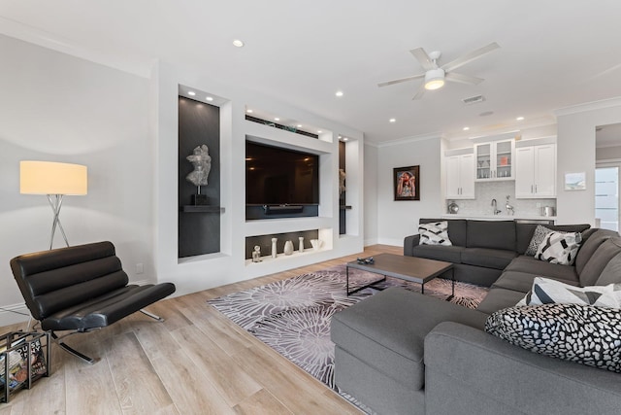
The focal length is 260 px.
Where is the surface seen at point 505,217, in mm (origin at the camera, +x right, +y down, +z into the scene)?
(4050, 202, 5344)

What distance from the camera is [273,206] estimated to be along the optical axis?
14.8 feet

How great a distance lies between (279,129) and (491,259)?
11.8 feet

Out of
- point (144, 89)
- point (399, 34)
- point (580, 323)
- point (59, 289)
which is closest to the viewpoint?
point (580, 323)

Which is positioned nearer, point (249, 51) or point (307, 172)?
point (249, 51)

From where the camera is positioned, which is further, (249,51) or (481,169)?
(481,169)

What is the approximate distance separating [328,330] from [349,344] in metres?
0.91

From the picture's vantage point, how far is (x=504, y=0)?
2.10 m

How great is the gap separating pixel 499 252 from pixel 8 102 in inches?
229

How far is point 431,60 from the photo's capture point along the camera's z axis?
2.67 m

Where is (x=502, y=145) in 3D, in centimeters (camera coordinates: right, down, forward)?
(401, -130, 537)

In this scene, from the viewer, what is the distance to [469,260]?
11.7 ft

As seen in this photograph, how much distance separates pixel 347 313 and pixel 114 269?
237 centimetres

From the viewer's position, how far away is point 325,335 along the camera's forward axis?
87.7 inches

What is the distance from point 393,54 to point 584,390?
3.06 meters

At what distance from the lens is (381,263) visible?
3.08 m

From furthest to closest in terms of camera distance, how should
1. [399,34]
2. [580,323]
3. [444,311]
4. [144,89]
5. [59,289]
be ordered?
[144,89] → [399,34] → [59,289] → [444,311] → [580,323]

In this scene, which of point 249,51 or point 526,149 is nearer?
point 249,51

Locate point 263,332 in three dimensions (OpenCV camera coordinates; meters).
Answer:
(-0.42, 1.12, 2.29)

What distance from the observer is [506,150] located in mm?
5324

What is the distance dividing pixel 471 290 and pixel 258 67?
3.90m

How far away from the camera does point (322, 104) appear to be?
4.30 m

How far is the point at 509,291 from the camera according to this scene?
2.12m
